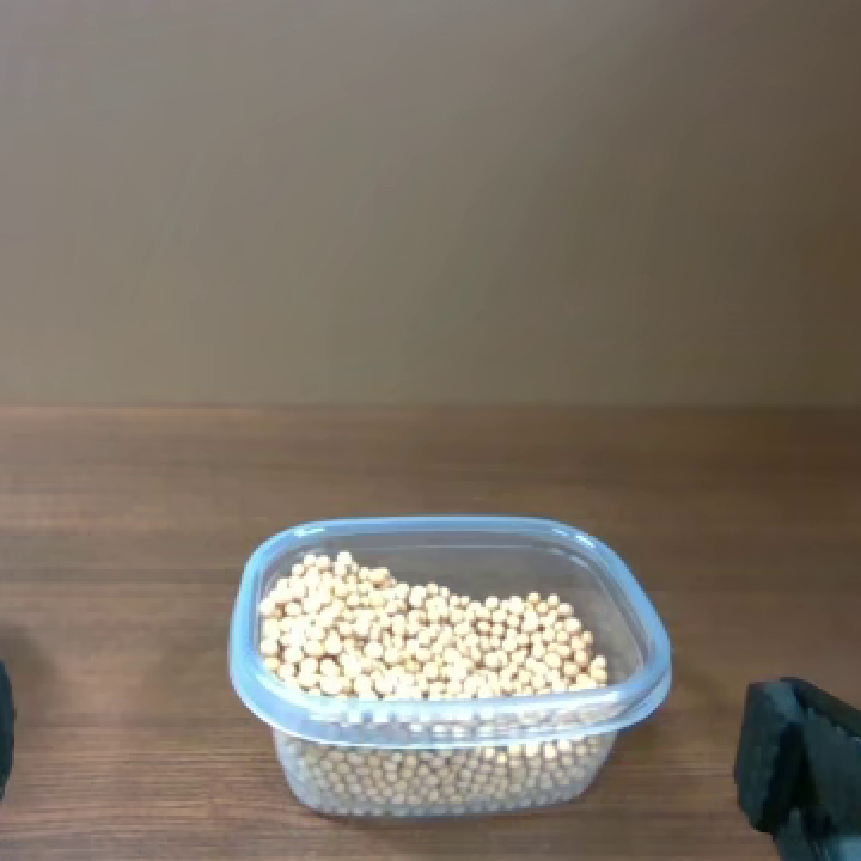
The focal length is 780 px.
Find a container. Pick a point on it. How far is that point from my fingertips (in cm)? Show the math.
Where the fingertips would meet: pixel (387, 714), depth: about 9.5 cm
Container: pixel (383, 756), depth: about 26.3 cm
Ahead = object depth - fingertip depth = 26.3 - 9.5 = 16.8 cm
Right of the fingertips: about -0.2 cm
Down from the fingertips: about 7.6 cm
Straight-line distance = sqrt(ahead^2 + right^2 + down^2) = sqrt(16.8^2 + (-0.2)^2 + 7.6^2) = 18.4 cm
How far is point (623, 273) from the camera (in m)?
0.616
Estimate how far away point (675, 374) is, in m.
0.662
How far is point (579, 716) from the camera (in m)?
0.257
